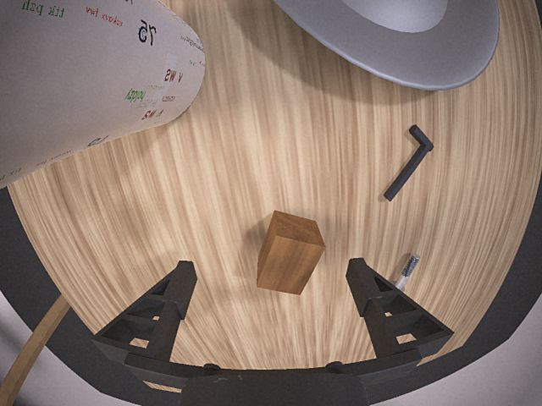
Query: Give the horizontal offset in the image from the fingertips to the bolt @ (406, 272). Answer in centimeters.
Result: My estimate is 10.9 cm to the right.
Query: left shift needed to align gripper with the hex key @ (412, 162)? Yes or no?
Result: no
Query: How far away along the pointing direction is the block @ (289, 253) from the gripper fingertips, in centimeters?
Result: About 1.0 cm, forward only.
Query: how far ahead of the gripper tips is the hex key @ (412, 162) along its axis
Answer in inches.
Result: 1.4 in forward.
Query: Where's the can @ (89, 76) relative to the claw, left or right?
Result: From what I can see, left.
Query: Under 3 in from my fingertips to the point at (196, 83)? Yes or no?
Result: no
